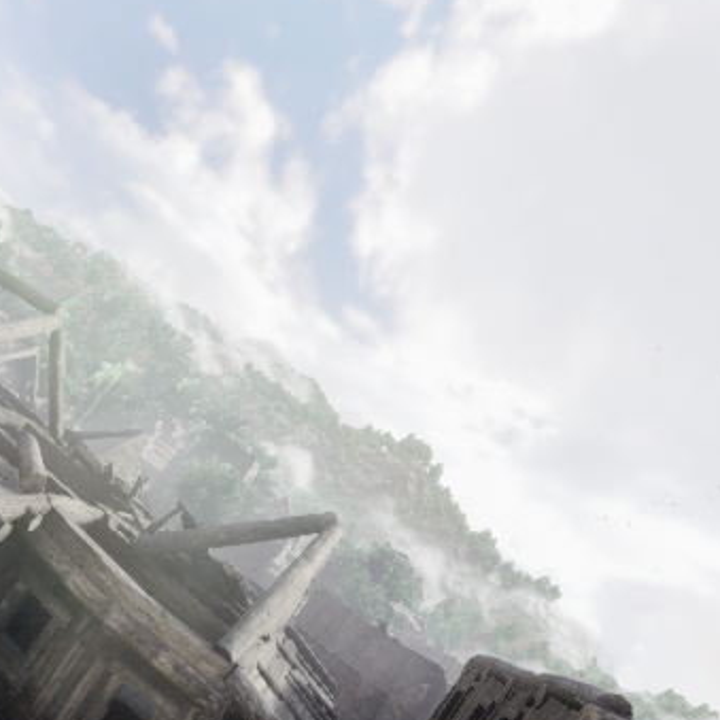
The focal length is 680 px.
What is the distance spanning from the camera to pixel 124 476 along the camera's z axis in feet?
132

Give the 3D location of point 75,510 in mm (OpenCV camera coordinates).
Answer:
(-5846, 3093, 13185)

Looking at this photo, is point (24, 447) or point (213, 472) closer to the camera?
point (24, 447)

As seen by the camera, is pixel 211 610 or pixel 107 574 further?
pixel 211 610

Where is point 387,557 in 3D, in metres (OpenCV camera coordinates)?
(2.40, 21.80, 76.78)

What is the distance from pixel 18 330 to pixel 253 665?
9.77 metres

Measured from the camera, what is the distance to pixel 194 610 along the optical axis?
13.7 m

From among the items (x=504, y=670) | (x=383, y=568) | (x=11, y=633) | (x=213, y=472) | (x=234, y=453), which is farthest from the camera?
(x=383, y=568)

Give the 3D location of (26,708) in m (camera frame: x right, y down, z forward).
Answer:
(-5.59, 5.82, 10.73)

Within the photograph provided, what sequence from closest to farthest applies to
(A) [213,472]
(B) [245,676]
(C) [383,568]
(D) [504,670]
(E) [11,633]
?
(B) [245,676] → (E) [11,633] → (D) [504,670] → (A) [213,472] → (C) [383,568]

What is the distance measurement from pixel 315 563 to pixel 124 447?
85.4 ft

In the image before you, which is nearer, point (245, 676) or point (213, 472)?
point (245, 676)

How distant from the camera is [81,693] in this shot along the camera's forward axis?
10.9 metres

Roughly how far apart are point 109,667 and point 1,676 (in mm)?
1904

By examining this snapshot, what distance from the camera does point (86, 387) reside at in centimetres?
4850

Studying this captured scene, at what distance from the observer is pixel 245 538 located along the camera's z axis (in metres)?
14.9

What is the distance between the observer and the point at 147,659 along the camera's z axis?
36.1 feet

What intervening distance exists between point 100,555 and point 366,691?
22.4 metres

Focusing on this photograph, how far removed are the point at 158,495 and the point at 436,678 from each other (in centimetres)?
2569

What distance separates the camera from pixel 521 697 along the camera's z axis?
545 inches

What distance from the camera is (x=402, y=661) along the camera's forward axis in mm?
49515

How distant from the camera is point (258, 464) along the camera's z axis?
60360 mm

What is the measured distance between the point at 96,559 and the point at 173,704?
271 cm
